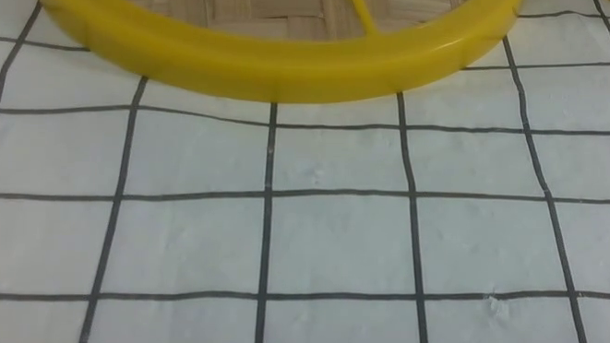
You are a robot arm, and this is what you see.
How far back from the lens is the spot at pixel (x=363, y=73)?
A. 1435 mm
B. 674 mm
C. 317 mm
C. 317 mm
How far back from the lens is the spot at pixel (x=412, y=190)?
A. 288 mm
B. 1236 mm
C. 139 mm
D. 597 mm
A. 288 mm
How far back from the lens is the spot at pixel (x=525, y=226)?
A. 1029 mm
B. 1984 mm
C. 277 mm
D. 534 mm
C. 277 mm
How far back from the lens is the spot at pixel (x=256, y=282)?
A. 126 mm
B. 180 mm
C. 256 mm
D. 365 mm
C. 256 mm
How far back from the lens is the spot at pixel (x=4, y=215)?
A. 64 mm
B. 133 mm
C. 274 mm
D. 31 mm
C. 274 mm
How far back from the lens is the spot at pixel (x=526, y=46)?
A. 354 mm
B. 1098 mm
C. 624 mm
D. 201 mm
A. 354 mm
